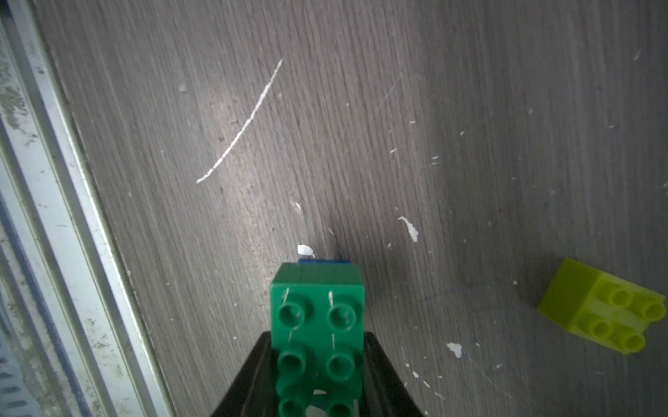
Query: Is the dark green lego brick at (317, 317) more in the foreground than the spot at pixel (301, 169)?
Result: Yep.
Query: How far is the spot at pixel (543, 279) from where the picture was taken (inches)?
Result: 5 in.
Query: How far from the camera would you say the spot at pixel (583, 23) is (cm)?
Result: 11 cm.
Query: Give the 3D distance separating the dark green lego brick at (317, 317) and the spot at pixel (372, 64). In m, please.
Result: 0.11 m.
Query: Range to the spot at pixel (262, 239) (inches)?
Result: 5 in.
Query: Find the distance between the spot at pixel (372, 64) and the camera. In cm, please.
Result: 12 cm.
